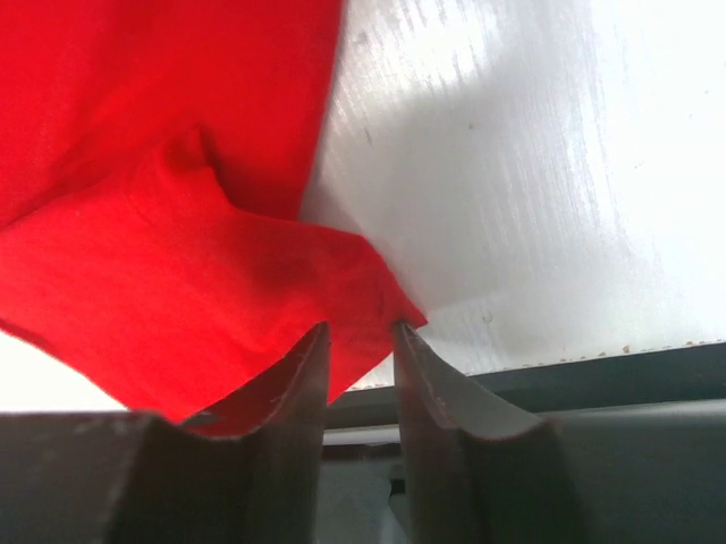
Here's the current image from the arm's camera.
1. what is distance of the surface at (x=31, y=297) to the camera
Approximately 19.1 cm
2. which one closer to camera, the surface at (x=344, y=476) or the surface at (x=66, y=36)?
The surface at (x=66, y=36)
3. What's the range from the camera to the red cloth at (x=148, y=227)?
Approximately 14.0 cm
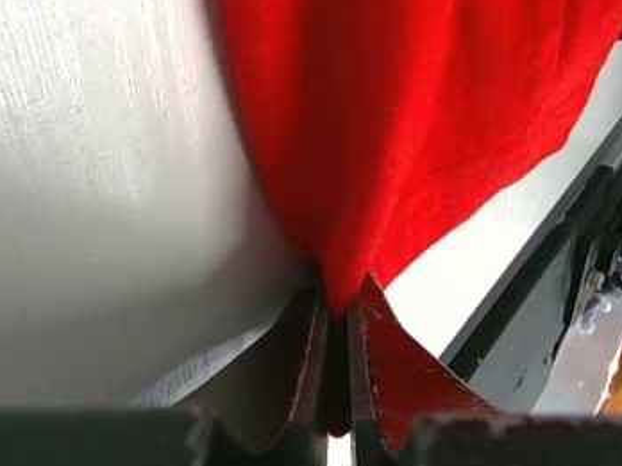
4. what is distance of the surface at (x=122, y=341) to the camera
Approximately 10.6 cm
5. which one closer to camera, the surface at (x=40, y=222) or the surface at (x=531, y=352)?
The surface at (x=40, y=222)
6. What's the range from the camera to the surface at (x=117, y=240)?
Approximately 9.7 cm
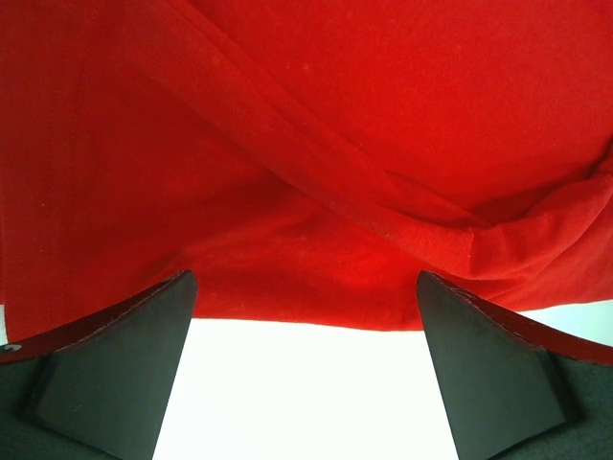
7. what is distance of the hem at (x=306, y=321) to the camera
Approximately 19.5 cm
8. which one closer to camera, the surface at (x=37, y=356) or the surface at (x=381, y=286)?
The surface at (x=37, y=356)
9. What's the range from the camera to the surface at (x=35, y=225)?
Approximately 13.2 cm
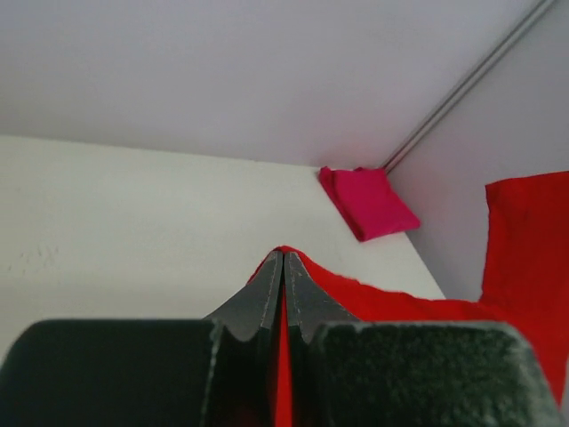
10. what is distance of the folded pinkish crimson t-shirt at (x=369, y=203) to the camera
Approximately 93.9 cm
11. which one closer to camera, the surface at (x=21, y=318) or the surface at (x=43, y=102)?
The surface at (x=21, y=318)
12. What's the range from the camera to the surface at (x=249, y=235)?
Approximately 67.7 cm
